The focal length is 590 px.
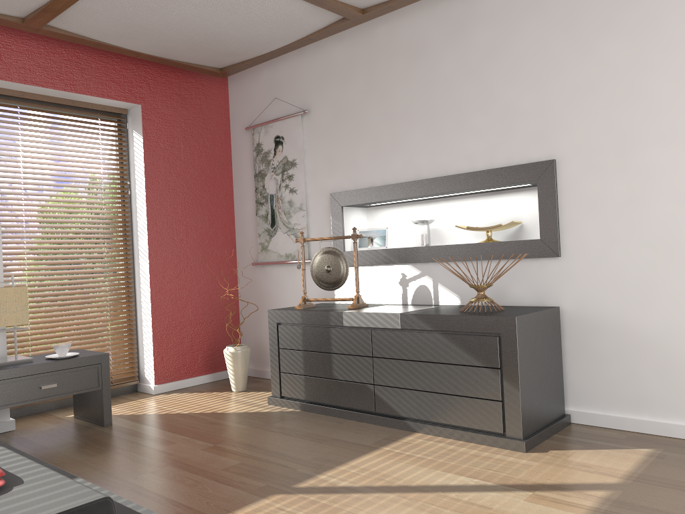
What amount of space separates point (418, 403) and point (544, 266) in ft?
3.23

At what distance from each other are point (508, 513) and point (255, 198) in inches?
128

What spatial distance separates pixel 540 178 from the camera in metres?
3.14

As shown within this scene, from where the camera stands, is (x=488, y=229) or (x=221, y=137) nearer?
(x=488, y=229)

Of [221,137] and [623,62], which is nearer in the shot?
[623,62]

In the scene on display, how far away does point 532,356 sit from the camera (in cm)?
278

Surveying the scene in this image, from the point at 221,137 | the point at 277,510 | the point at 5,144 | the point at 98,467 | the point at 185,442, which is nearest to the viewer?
the point at 277,510

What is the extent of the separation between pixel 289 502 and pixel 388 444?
768 mm

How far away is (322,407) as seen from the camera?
3.48 m

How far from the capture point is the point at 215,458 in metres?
2.79

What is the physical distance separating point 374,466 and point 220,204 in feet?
9.29

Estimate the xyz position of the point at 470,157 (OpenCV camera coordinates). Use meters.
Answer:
(0.74, -0.58, 3.44)

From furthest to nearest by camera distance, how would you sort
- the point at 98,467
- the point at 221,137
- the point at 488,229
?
the point at 221,137
the point at 488,229
the point at 98,467

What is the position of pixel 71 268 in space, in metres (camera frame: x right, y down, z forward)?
(-1.85, 0.08, 4.05)

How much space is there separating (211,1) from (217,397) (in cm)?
251

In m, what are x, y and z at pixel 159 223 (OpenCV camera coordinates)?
(-1.35, -0.24, 4.38)

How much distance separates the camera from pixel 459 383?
2.88m

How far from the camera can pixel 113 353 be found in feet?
14.0

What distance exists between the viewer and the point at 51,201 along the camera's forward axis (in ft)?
13.0

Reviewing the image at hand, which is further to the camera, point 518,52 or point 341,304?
point 341,304

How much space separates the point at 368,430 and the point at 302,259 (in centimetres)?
121

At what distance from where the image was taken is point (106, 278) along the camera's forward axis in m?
4.26

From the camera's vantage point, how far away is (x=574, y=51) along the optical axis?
3.02 metres
